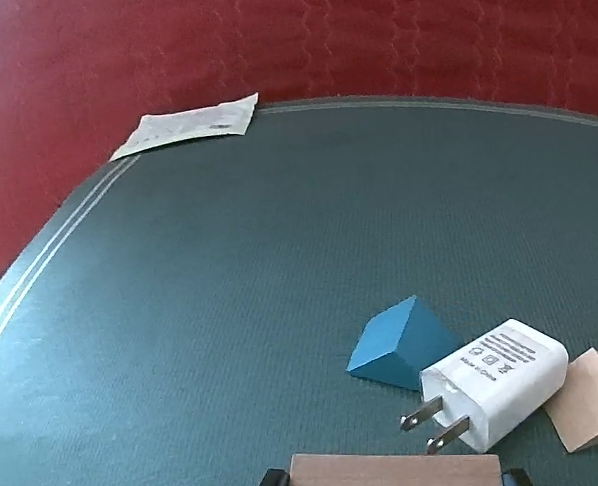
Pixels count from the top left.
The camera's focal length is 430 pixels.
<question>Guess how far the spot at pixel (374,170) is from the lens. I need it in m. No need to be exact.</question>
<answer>The camera is 0.31 m from the spot at pixel (374,170).</answer>
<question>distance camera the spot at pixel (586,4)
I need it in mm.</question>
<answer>I'd estimate 367 mm.</answer>
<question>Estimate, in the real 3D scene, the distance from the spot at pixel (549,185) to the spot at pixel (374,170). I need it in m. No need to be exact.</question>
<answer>~0.13 m</answer>
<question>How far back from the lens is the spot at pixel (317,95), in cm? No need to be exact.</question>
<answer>Looks like 49 cm.</answer>
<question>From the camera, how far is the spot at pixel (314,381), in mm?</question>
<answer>The spot at pixel (314,381) sits about 162 mm away.</answer>
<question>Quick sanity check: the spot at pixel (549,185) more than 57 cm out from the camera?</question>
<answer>No</answer>
